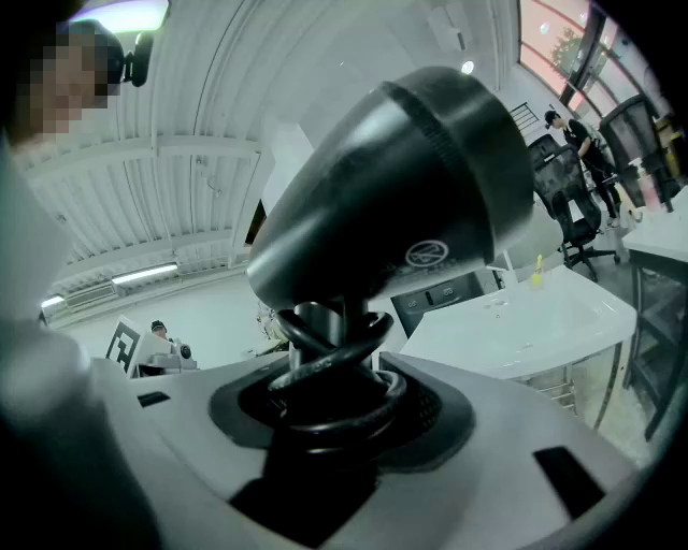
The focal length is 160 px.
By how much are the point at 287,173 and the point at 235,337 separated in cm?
409.8

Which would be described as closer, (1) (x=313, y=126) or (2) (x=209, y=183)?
(1) (x=313, y=126)

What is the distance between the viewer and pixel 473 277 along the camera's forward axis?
805 mm

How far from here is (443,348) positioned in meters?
0.53

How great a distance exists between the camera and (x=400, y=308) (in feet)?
3.46

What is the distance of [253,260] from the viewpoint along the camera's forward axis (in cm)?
10.4

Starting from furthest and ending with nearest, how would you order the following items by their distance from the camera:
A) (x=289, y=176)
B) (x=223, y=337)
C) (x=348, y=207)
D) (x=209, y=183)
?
1. (x=223, y=337)
2. (x=209, y=183)
3. (x=289, y=176)
4. (x=348, y=207)

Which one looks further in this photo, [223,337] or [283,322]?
[223,337]

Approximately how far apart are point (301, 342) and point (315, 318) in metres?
0.01

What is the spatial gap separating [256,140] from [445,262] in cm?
228.6

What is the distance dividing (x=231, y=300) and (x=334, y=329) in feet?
15.78

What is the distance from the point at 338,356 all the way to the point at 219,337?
472.0 cm

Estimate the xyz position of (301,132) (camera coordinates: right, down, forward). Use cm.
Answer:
(-38.7, -127.5, 118.2)

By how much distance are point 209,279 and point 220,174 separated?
3114 millimetres

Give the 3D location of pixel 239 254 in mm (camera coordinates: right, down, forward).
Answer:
(-2403, -429, 3336)

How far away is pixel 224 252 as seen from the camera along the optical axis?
3.36 m

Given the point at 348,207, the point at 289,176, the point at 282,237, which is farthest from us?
the point at 289,176

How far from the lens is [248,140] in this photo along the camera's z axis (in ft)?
4.48

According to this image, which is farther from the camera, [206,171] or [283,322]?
[206,171]

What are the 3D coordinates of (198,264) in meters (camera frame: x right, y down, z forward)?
(-3.600, -0.197, 3.222)

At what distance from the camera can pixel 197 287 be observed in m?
3.37

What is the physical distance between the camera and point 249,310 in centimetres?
393.7

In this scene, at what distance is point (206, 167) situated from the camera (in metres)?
1.35
